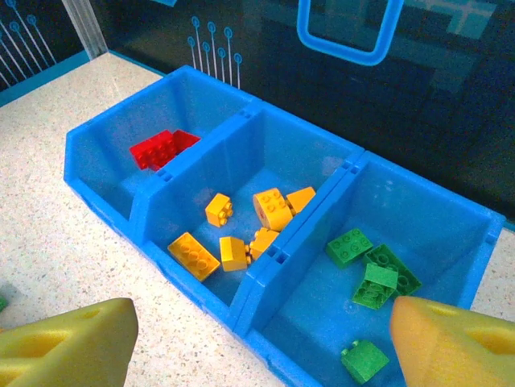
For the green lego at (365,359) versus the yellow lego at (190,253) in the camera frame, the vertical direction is down.
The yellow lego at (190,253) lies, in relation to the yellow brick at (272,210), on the left side of it in the image.
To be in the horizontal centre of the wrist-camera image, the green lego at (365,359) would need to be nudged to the left.
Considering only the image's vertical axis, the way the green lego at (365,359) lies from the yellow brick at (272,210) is down.
